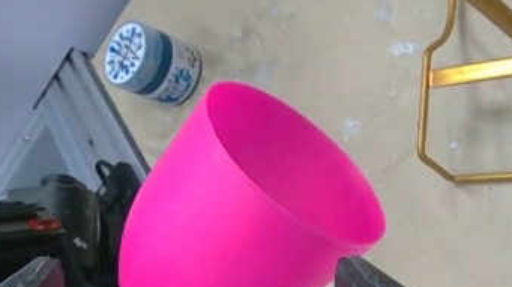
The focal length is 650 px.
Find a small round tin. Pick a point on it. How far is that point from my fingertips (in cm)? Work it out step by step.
Where the fingertips would meet: pixel (198, 266), depth ≈ 15.0 cm
Small round tin: pixel (152, 60), depth ≈ 59.0 cm
Ahead = object depth - fingertip depth = 59.0 - 15.0 = 44.0 cm
Right of the fingertips ≈ -4.7 cm
Down from the fingertips ≈ -14.1 cm
Distance = √(ahead² + right² + down²) = √(44.0² + (-4.7)² + (-14.1)²) = 46.4 cm
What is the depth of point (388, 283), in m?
0.122
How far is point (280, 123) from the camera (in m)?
0.261
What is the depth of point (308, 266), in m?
0.215
